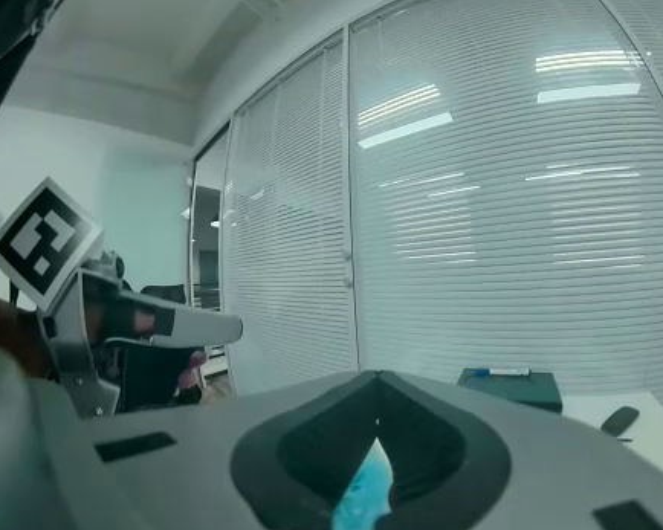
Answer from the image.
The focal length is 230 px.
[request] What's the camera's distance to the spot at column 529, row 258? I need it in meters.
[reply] 0.428 m
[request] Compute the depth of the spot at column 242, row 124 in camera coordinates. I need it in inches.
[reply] 58.1 in
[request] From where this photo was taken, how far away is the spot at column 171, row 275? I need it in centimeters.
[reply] 205.9 cm
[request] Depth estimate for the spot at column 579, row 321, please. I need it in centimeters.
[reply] 33.9 cm
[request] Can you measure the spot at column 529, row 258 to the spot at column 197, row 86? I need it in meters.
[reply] 3.373 m
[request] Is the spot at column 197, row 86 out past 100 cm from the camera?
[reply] yes
